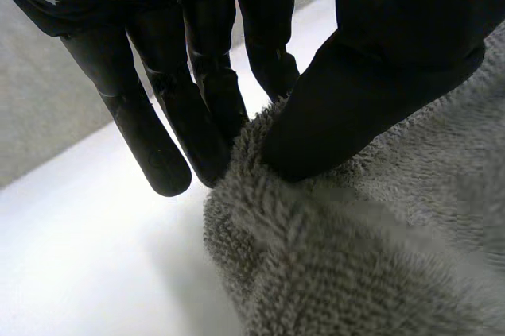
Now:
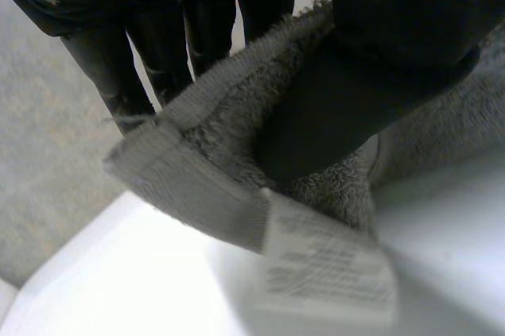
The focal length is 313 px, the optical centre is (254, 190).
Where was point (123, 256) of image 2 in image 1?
out of view
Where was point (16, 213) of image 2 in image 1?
out of view
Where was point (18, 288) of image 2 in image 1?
out of view
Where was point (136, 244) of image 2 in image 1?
out of view
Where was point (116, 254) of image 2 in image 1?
out of view
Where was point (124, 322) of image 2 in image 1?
out of view
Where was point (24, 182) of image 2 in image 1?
out of view
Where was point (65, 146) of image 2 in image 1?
out of view
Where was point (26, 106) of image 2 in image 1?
out of view
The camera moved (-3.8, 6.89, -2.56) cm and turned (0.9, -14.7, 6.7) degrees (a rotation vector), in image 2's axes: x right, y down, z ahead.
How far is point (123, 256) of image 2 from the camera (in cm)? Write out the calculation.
Match in image 1: out of view, so can't triangulate
Depth by eye ≈ 35.4 cm
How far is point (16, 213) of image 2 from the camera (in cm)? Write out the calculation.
Match in image 1: out of view, so can't triangulate
Depth by eye ≈ 55.1 cm
